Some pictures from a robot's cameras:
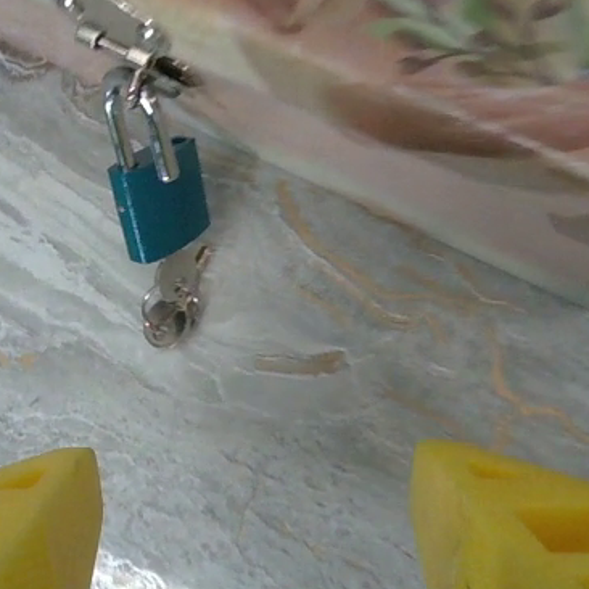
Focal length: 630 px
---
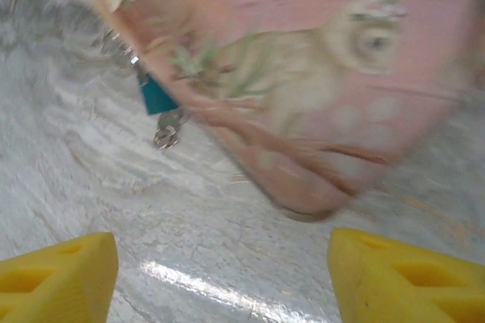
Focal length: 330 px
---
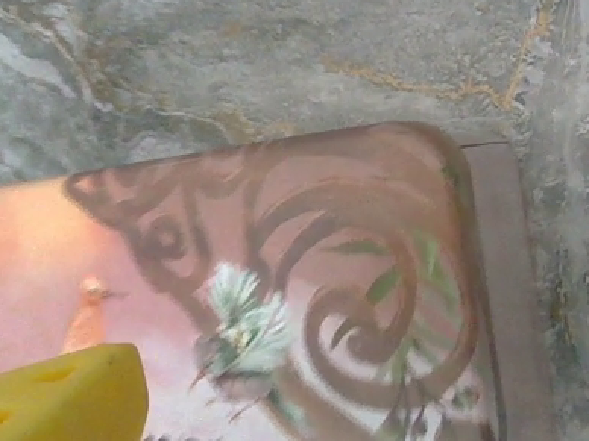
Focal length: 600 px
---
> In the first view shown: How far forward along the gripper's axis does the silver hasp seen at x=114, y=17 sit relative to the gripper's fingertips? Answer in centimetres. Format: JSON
{"answer_cm": 4.0}
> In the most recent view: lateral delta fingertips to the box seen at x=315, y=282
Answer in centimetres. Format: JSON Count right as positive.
{"right_cm": -1.5}
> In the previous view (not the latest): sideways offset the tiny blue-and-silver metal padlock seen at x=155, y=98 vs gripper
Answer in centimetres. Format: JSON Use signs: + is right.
{"right_cm": -3.9}
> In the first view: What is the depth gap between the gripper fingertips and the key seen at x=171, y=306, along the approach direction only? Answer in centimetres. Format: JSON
{"answer_cm": 7.9}
